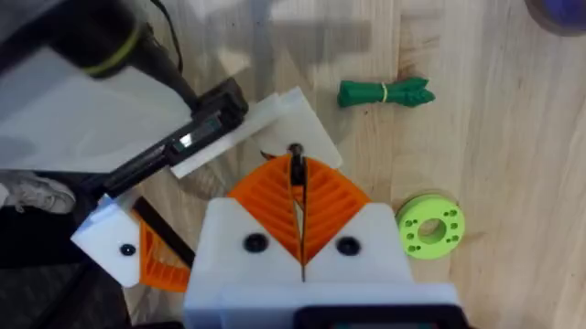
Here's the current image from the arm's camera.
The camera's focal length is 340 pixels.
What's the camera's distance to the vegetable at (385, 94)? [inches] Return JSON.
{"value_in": 14.0}

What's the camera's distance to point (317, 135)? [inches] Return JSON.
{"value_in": 8.1}

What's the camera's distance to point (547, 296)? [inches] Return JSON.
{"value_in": 19.9}

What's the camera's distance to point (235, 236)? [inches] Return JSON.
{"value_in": 4.8}

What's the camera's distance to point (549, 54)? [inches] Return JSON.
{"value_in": 15.0}

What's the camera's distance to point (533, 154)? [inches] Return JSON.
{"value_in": 16.6}

